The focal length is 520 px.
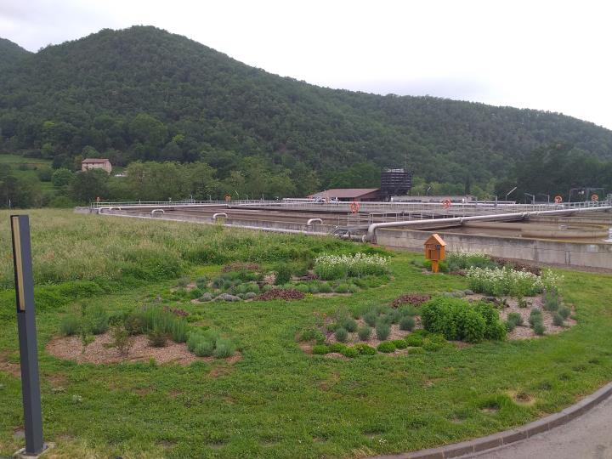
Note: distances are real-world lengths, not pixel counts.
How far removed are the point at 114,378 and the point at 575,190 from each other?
7944 centimetres

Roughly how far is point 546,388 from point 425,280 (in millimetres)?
8275

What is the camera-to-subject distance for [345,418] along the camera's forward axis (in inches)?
244

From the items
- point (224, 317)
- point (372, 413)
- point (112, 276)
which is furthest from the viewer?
point (112, 276)

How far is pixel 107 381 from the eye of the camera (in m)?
7.57

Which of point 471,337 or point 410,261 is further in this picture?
point 410,261

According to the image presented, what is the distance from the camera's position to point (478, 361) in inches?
327

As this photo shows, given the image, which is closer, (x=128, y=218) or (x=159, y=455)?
(x=159, y=455)

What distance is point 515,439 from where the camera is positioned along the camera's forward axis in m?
5.97

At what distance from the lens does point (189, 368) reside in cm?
802

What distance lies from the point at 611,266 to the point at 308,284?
11094mm

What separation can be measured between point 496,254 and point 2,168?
76.0 metres

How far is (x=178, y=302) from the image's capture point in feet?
42.4

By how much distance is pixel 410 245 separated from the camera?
2345 centimetres

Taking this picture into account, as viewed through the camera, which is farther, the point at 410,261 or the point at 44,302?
the point at 410,261

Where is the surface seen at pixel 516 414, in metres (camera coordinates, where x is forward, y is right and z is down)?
(6.38, 2.60, 2.29)

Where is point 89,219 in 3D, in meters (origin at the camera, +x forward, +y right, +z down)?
(41.19, -17.27, -0.78)

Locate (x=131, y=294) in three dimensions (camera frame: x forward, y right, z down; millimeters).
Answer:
(14055, -4759, 1772)

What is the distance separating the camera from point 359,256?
56.9 ft

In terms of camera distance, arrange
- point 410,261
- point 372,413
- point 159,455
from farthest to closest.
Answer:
point 410,261, point 372,413, point 159,455

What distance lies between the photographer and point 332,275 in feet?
52.1

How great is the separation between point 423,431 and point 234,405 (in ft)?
7.78

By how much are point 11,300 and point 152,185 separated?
64601 mm
